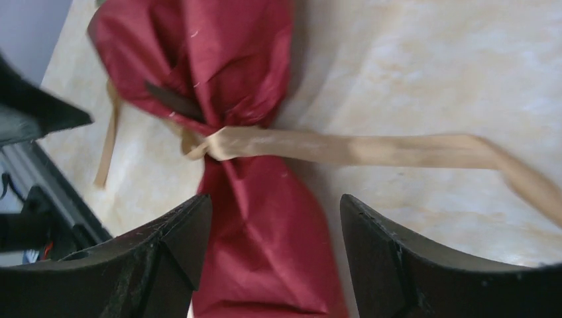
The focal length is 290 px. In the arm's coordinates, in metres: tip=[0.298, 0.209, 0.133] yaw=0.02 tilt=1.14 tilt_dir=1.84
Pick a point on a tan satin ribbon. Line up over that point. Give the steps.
Tan satin ribbon: at (467, 152)
Where the gripper would land: (340, 208)
Gap right in the image ~ 0.100 m
Gap up in the image ~ 0.039 m
Image right, in the arm's axes = (cos(yaw), sin(yaw)) = (cos(0.02), sin(0.02)) = (1.000, 0.020)
Image up, in the arm's axes = (-sin(yaw), cos(yaw)) = (-0.020, 1.000)
Move = gap right * image right + gap up * image up = 0.100 * (1.000, 0.020) + 0.039 * (-0.020, 1.000) = (0.099, 0.041) m
Goal = tip + move = (0.298, 0.209) + (0.099, 0.041) = (0.397, 0.250) m
Length of the move = sqrt(0.099**2 + 0.041**2) = 0.107 m
Lined up already (within 0.02 m)? 0.107 >= 0.02, so no
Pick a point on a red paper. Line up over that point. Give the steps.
Red paper: at (205, 48)
Where the gripper would land: (340, 208)
Gap right in the image ~ -0.058 m
Gap up in the image ~ 0.108 m
Image right, in the arm's axes = (cos(yaw), sin(yaw)) = (cos(0.02), sin(0.02)) = (1.000, 0.020)
Image up, in the arm's axes = (-sin(yaw), cos(yaw)) = (-0.020, 1.000)
Move = gap right * image right + gap up * image up = -0.058 * (1.000, 0.020) + 0.108 * (-0.020, 1.000) = (-0.060, 0.107) m
Goal = tip + move = (0.298, 0.209) + (-0.060, 0.107) = (0.238, 0.316) m
Length of the move = sqrt((-0.060)**2 + 0.107**2) = 0.123 m
Lined up already (within 0.02 m)? 0.123 >= 0.02, so no
